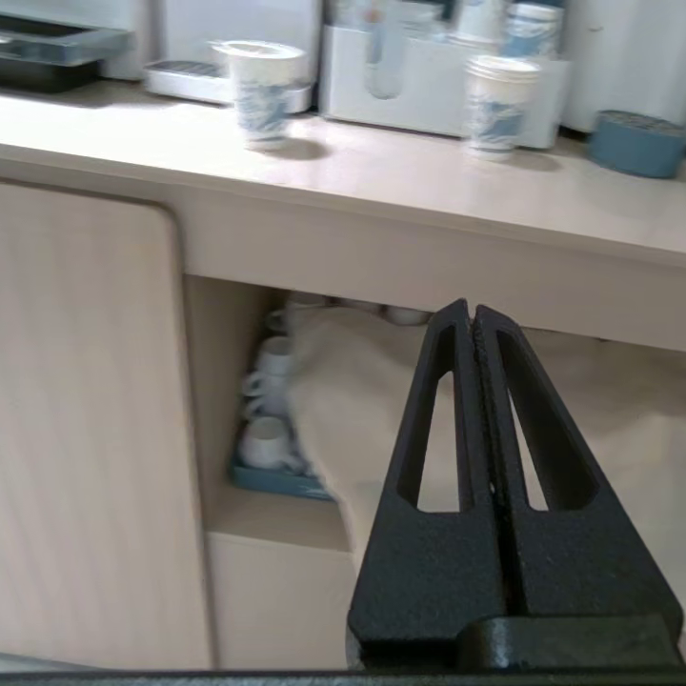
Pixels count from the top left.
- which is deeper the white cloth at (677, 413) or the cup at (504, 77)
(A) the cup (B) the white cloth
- B
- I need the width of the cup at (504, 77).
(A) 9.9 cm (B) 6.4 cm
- B
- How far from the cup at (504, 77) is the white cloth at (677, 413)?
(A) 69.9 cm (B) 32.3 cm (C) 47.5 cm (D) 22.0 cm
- C
